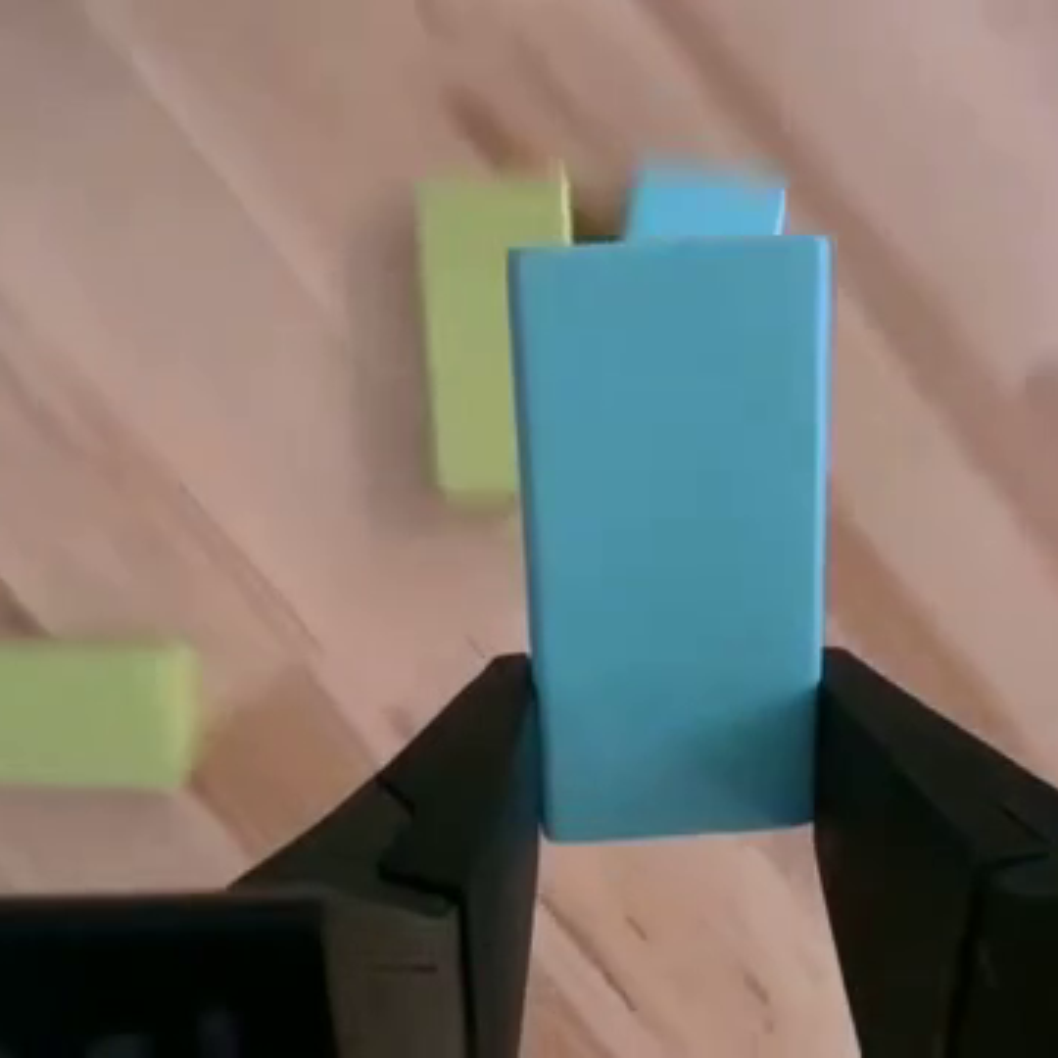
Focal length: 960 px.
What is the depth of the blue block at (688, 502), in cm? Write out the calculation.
Actual size ≈ 2.8 cm
Edges: (524, 511), (826, 496)
Size in pixels = √((826 − 524)² + (511 − 496)²) = 302 px
Depth = focal length × actual size / size in pixels = 960 × 2.8 / 302 = 8.9 cm
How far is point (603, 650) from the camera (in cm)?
9.2
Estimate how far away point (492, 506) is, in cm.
20.3
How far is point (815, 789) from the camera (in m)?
0.09
